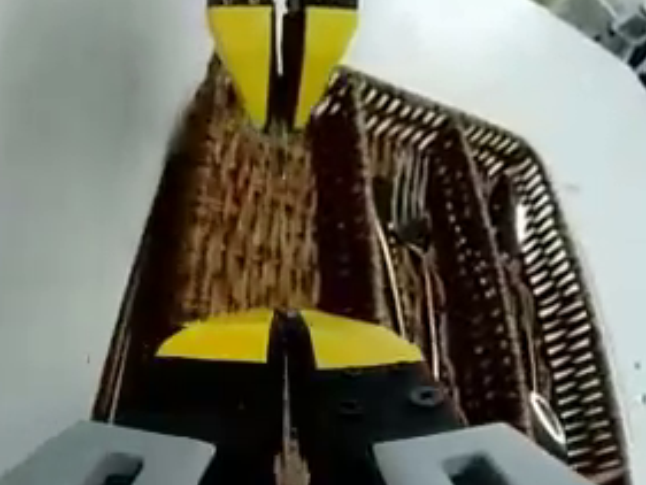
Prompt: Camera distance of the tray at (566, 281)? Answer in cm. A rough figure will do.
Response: 31

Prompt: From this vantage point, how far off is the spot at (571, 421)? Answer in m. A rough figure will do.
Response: 0.27

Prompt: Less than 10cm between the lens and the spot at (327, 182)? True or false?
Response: false

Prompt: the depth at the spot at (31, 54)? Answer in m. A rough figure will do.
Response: 0.23

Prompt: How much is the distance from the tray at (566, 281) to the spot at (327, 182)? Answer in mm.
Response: 178

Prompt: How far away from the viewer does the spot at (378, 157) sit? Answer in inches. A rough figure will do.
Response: 13

